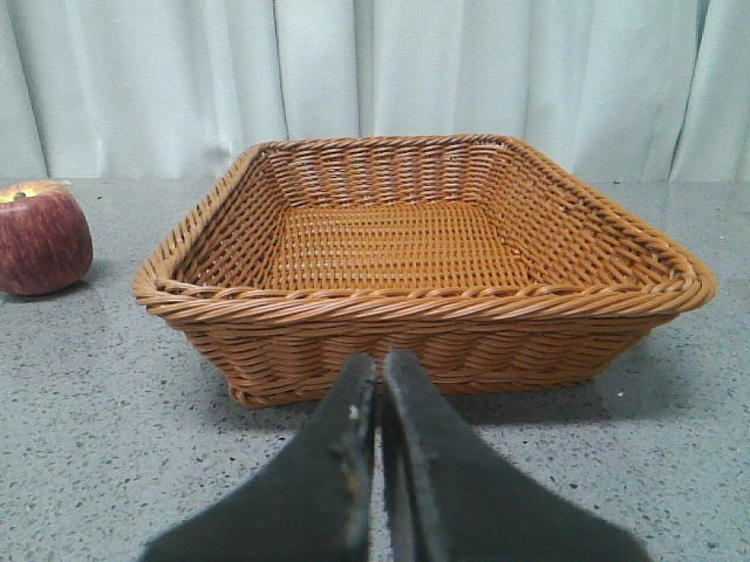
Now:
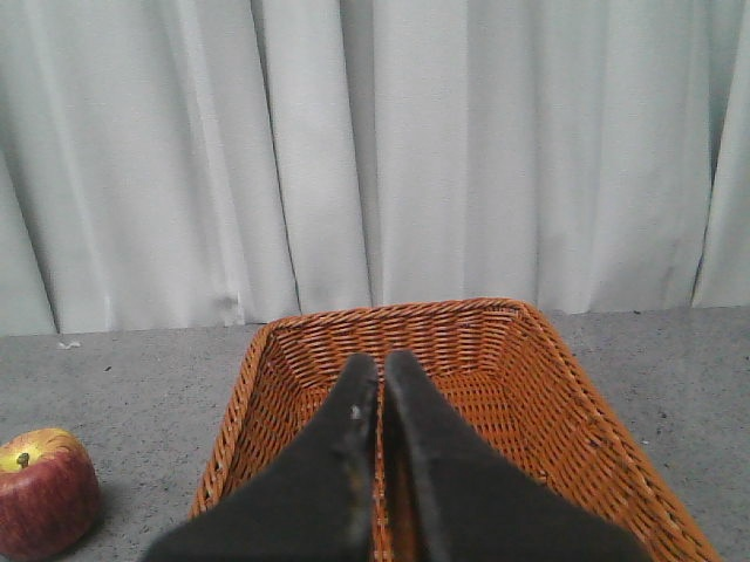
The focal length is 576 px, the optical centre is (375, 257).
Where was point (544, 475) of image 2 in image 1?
[517, 256]
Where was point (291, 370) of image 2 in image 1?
[280, 188]
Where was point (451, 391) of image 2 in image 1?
[434, 212]
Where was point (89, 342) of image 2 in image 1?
[80, 183]
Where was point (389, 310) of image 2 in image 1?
[379, 139]
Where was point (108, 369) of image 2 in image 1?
[99, 198]
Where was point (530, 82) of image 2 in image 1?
out of view
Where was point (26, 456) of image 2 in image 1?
[22, 194]
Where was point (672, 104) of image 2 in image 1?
out of view
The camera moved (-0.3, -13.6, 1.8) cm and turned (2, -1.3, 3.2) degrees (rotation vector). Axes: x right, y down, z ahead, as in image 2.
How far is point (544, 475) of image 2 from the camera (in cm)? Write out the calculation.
In image 1: (517, 256)
Lens distortion: small
Corrected for the turn = (517, 256) rotated by (-2, 1.3, -3.2) degrees = (531, 268)
Shift in y = 268 - 475 = -207 px
Pixels from centre = 268 - 257 = 11 px
Depth = (focal length * move down - pixels from centre * move ahead) / shift = (576 * (-13.6) - 11 * 1.8) / (-207) = (-7833.6 - 19.8) / (-207) = -7853.4 / (-207) = 37.9 cm
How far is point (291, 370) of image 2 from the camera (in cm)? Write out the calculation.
In image 1: (280, 188)
Lens distortion: small
Corrected for the turn = (280, 188) rotated by (-2, 1.3, -3.2) degrees = (291, 214)
Shift in y = 214 - 370 = -156 px
Pixels from centre = 214 - 257 = -43 px
Depth = (focal length * move down - pixels from centre * move ahead) / shift = (576 * (-13.6) - (-43) * 1.8) / (-156) = (-7833.6 - (-77.4)) / (-156) = -7756.2 / (-156) = 49.7 cm
